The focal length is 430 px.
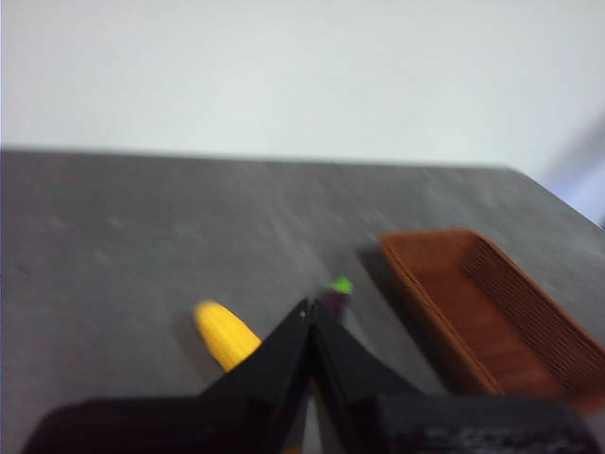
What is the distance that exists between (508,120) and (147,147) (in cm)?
79.0

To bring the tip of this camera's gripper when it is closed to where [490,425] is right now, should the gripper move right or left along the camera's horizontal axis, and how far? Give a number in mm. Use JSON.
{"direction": "right", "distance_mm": 22}

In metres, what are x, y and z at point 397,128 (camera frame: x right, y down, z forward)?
(0.183, -0.207, 0.894)

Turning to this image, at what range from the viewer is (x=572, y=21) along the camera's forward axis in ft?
2.895

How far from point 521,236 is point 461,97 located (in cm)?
31.3

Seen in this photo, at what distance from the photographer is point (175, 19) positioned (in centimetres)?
61.5

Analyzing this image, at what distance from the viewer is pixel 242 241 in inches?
23.46

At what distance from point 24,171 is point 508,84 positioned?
91.7cm

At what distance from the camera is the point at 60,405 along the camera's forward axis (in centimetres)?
35.7

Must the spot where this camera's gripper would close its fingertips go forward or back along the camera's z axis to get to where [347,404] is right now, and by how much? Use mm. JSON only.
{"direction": "back", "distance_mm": 58}

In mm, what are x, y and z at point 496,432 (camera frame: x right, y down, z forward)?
(23, 25, 52)

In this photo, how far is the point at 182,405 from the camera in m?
0.056

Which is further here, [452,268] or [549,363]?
[452,268]

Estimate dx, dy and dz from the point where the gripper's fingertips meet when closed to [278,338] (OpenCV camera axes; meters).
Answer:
(-0.007, 0.000, -0.030)

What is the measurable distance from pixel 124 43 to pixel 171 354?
446mm

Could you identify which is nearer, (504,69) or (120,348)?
(120,348)

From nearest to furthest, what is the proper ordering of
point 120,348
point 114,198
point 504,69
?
point 120,348 < point 114,198 < point 504,69

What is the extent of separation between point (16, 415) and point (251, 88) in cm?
55.7

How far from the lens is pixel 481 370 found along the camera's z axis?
0.440 meters

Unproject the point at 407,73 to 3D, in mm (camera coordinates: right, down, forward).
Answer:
(187, -293, 819)

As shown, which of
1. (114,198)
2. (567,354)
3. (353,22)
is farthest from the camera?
(353,22)

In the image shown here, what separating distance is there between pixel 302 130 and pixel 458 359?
19.95 inches

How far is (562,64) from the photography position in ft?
3.121

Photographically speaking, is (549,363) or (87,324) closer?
(87,324)

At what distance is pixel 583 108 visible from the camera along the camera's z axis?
3.528 feet

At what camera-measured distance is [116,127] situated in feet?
2.220

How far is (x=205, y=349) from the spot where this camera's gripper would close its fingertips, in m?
0.338
